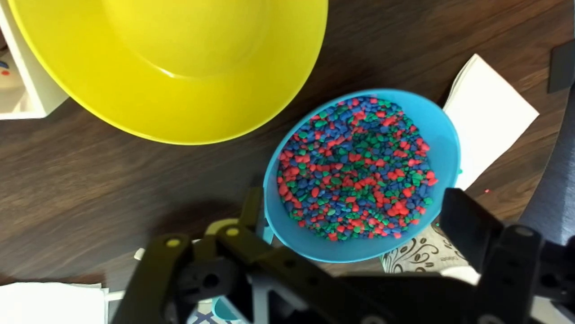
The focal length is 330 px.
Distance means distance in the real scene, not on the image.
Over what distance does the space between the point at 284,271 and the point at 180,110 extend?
0.642 ft

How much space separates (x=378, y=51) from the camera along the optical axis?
0.955 feet

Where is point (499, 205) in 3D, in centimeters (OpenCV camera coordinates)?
(26.9, 5.4, 42.3)

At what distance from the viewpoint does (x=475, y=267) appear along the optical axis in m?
0.131

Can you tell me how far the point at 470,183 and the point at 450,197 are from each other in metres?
0.272

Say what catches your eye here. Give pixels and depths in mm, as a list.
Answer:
- blue bowl [443,135]: 285 mm
- worktop [112,198]: 322 mm
- patterned cup [422,252]: 311 mm
- yellow bowl [189,103]: 257 mm
- folded white napkin [489,117]: 342 mm
- content [350,180]: 316 mm

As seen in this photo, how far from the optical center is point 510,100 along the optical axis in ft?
1.105

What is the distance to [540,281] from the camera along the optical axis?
113mm

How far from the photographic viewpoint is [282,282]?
8.3cm

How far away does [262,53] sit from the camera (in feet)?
0.864

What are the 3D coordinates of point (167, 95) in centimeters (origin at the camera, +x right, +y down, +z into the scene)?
(-9.5, -5.3, 25.5)

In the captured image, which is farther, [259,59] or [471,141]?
[471,141]

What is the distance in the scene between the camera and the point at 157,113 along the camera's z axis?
241 mm

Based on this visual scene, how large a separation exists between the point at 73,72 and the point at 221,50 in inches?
4.11

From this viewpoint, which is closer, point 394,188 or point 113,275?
point 394,188

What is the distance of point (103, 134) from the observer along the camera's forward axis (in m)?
0.288

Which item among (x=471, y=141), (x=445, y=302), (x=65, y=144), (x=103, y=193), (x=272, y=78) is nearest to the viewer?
(x=445, y=302)
